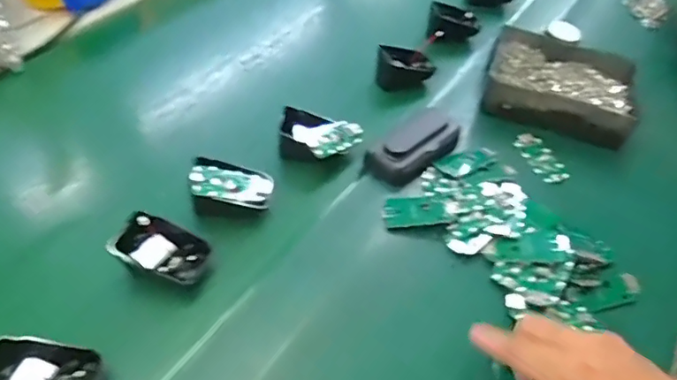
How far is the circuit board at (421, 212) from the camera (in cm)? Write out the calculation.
Edges: (381, 214), (445, 209)
True size ≈ 5.8 cm
Size in pixels = √((445 - 381)² + (214 - 209)²) = 64 px
Focal length ≈ 530 px
Distance from the camera = focal length × true size / size in pixels = 530 × 5.8 / 64 = 48.0 cm
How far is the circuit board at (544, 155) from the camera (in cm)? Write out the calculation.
Edges: (519, 134), (562, 182)
True size ≈ 6.6 cm
Size in pixels = √((562 - 519)² + (182 - 134)²) = 64 px
Distance from the camera = focal length × true size / size in pixels = 530 × 6.6 / 64 = 54.7 cm
